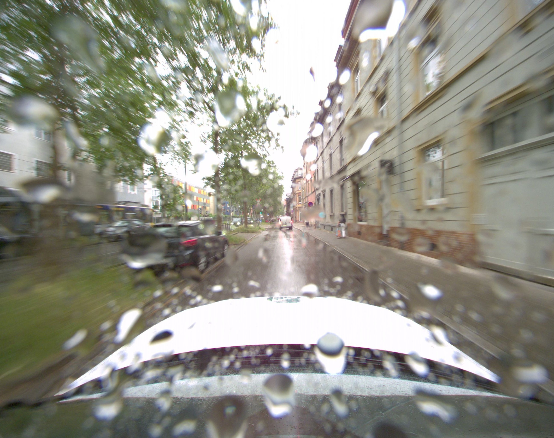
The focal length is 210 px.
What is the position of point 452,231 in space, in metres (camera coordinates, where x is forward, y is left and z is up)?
(5.51, -4.55, -0.36)

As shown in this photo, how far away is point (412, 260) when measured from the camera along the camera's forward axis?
6247 mm

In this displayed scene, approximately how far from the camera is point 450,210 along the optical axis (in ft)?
18.4

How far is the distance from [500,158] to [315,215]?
22927mm

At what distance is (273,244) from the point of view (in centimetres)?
1212

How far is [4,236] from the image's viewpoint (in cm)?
811

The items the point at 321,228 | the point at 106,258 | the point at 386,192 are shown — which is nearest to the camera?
the point at 106,258

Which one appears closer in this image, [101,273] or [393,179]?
[101,273]

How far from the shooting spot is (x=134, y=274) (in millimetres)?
4969

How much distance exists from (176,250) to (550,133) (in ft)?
26.0

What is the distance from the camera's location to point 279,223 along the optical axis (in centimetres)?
2905

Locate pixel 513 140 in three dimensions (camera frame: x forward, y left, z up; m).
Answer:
(4.30, -4.83, 1.58)

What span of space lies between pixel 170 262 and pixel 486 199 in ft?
25.4

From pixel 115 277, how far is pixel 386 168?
29.8 feet

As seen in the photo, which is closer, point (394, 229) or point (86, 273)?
point (86, 273)

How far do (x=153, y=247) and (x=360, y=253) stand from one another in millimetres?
7023

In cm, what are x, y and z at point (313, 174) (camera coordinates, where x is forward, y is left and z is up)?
(2723, -426, 559)

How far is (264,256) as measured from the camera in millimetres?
8362

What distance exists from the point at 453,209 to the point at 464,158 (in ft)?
4.23

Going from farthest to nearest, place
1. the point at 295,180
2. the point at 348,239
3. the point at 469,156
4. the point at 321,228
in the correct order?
the point at 295,180
the point at 321,228
the point at 348,239
the point at 469,156

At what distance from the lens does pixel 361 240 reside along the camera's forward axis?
11251 millimetres

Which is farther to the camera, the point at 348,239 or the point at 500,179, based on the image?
the point at 348,239

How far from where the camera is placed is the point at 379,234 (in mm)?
9686
